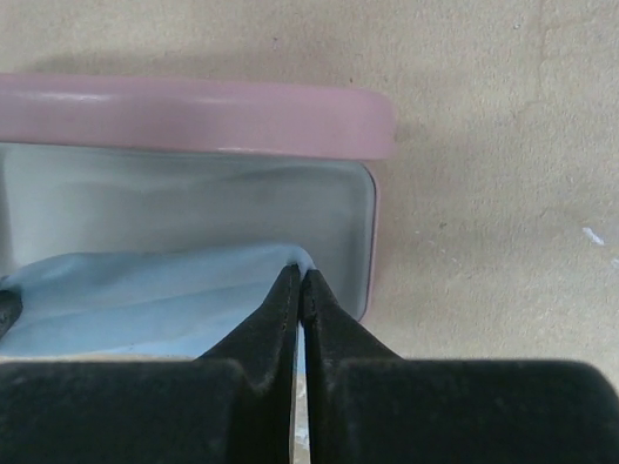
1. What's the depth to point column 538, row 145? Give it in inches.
6.4 in
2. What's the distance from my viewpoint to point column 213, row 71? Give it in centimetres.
17.1 cm
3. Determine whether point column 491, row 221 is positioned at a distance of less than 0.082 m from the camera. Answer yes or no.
no
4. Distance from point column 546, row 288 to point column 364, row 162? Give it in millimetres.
84 mm
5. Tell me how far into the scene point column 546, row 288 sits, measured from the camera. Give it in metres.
0.173 m
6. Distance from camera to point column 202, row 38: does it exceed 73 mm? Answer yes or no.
yes
